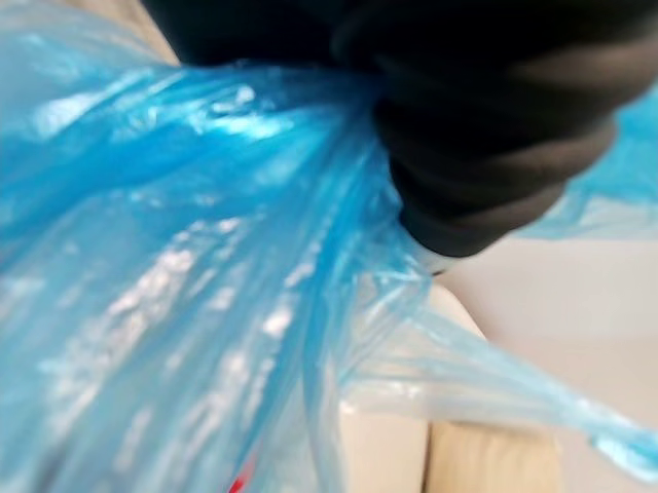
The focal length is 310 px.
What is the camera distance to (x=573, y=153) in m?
0.07

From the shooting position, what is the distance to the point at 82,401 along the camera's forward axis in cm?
12.2

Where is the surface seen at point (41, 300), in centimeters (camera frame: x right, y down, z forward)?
(-10.7, 1.6, 11.1)

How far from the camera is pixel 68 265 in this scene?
11.6 centimetres

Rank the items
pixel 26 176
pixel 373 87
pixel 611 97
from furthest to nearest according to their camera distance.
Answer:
pixel 26 176 > pixel 373 87 > pixel 611 97

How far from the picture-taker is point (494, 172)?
70mm

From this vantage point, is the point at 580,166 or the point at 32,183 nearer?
the point at 580,166

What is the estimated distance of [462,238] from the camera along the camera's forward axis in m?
0.10

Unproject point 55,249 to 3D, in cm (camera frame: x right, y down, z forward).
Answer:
(-10.5, -0.2, 11.4)

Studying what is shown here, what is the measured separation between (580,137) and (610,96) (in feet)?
0.04

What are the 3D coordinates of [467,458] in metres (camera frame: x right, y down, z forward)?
(0.321, 0.509, 0.781)

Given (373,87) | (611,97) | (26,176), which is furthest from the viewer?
(26,176)

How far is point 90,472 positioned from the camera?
13.7 centimetres

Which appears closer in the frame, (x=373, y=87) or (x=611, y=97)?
(x=611, y=97)

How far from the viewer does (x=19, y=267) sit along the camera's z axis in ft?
0.36

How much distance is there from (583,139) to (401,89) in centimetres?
3.9

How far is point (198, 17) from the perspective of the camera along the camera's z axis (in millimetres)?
91

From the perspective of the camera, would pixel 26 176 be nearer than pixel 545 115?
No

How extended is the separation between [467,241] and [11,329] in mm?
157

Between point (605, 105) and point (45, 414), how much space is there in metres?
0.18

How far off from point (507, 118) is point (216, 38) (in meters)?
0.09

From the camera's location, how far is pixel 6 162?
0.11 metres
